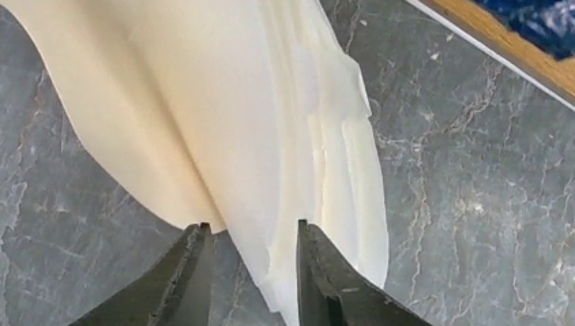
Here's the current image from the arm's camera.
If you stretched a string from the spot at (134,321) straight to the spot at (399,127), how long would it be?
A: 18.2 cm
B: 29.6 cm
C: 11.2 cm
-> A
Depth to the spot at (458,287), please.
A: 110.0 cm
B: 52.0 cm
C: 11.7 cm
D: 24.6 cm
-> D
What is the distance between the camera and the spot at (82,304)?
A: 10.5 cm
B: 15.9 cm
C: 24.2 cm
D: 6.9 cm
-> C
Calculate the distance from the spot at (458,287) to the spot at (82,304).
A: 61.6 cm
B: 31.1 cm
C: 15.7 cm
-> C
How far is the spot at (119,321) from where the picture was taken?
A: 3.9 cm
B: 8.6 cm
-> B
How much distance separates the camera from the spot at (117,307)?
A: 13.7 cm
B: 9.2 cm
-> B
